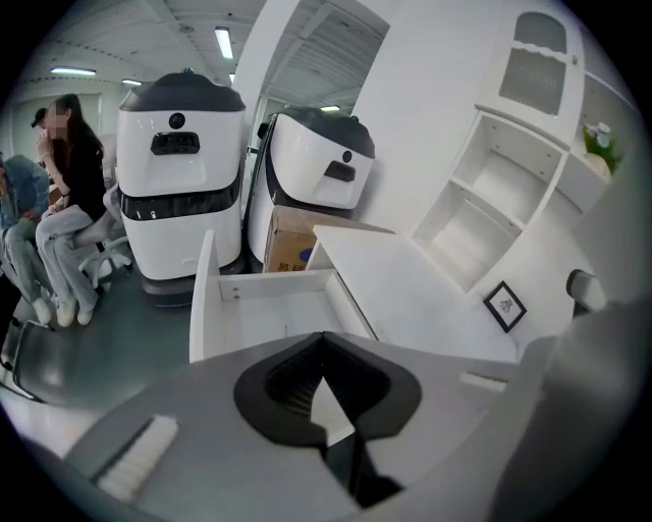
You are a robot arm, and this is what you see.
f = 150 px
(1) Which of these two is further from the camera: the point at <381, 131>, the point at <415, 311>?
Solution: point at <381, 131>
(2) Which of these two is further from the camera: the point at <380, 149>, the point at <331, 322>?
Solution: point at <380, 149>
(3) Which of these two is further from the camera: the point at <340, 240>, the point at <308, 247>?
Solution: point at <308, 247>
